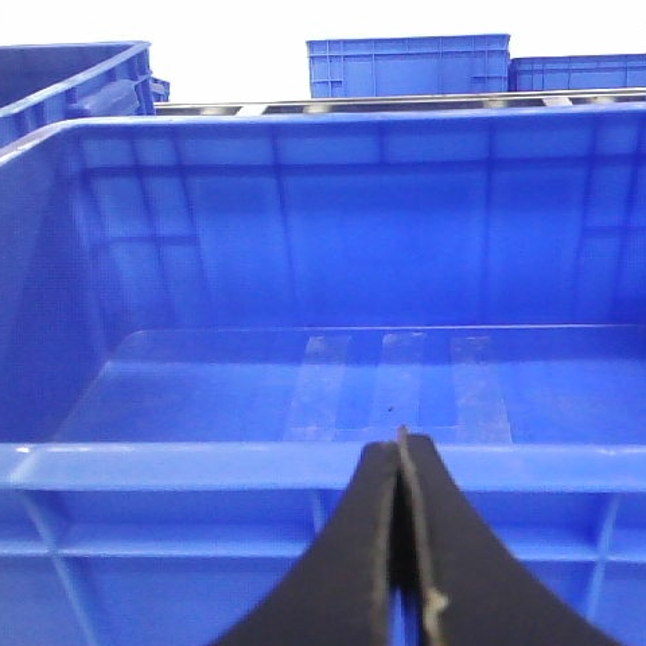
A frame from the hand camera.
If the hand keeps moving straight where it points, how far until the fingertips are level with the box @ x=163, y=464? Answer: 3.1 cm.
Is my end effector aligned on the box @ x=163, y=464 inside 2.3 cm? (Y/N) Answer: N.
